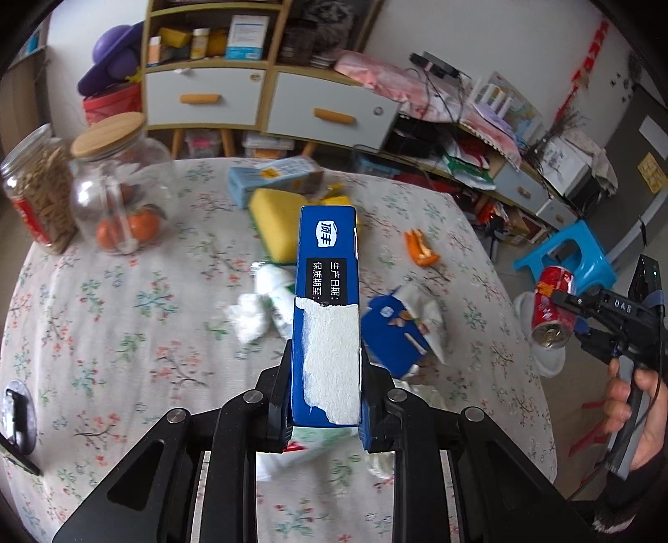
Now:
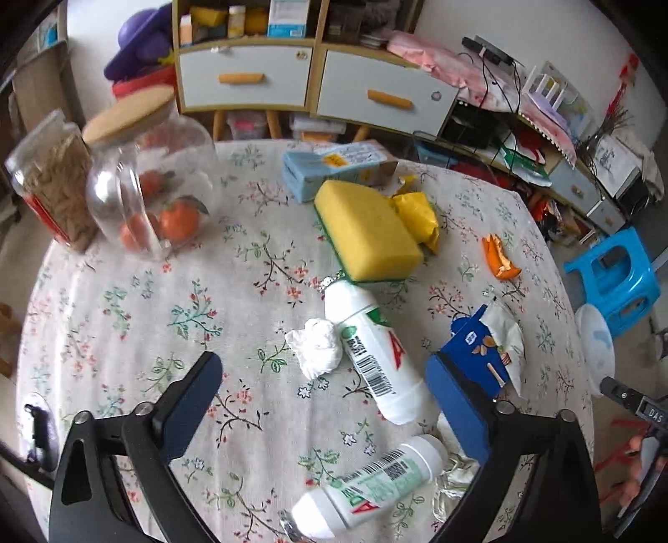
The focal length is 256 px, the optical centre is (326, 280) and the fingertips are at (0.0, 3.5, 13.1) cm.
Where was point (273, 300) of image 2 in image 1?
[217, 284]
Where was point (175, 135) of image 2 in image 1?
[144, 154]
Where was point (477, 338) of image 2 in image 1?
[394, 313]
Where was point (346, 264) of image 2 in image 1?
[271, 251]
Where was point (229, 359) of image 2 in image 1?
[182, 331]
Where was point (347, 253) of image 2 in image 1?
[271, 242]
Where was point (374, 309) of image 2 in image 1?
[292, 284]
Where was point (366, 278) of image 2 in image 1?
[286, 262]
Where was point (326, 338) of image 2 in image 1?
[254, 306]
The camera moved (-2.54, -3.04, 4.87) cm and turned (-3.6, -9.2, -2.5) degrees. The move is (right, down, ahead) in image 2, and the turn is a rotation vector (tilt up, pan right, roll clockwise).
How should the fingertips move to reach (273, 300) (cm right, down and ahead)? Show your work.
Match in image 1: (217, 284)
Lens distortion: small
Corrected for the turn = (217, 284) rotated by (3.6, 9.2, 2.5) degrees = (263, 264)
Shift in y = 264 − 300 = -36 px
Pixels from centre = 264 − 280 = -16 px
Depth = (focal length × move down − pixels from centre × move ahead) ÷ shift = (256 × (-3.04) − (-16) × 4.87) ÷ (-36) = (-778.24 − (-77.92)) ÷ (-36) = -700.32 ÷ (-36) = 19.5 cm
Right of the camera = (x − centre x) × depth ÷ focal length = (273 − 326) × 19.5 ÷ 256 = -4.0 cm
Down from the camera = (y − centre y) × depth ÷ focal length = (300 − 280) × 19.5 ÷ 256 = 1.5 cm
From the fingertips = (right, down, depth) − fingertips = (-4.0, 1.5, 19.5) − (0.0, 3.5, 13.1) = (-4.0, -2.0, 6.4) cm
Between the fingers? no
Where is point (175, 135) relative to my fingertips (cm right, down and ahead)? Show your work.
Match in image 1: (144, 154)
Lens distortion: too large to triangulate
Depth by eye ≈ 15.1 cm
Right of the camera ≈ -11.8 cm
Down from the camera ≈ -11.4 cm
From the fingertips = (right, down, depth) − fingertips = (-11.8, -11.4, 15.1) − (0.0, 3.5, 13.1) = (-11.8, -14.9, 2.0) cm
Between the fingers? no
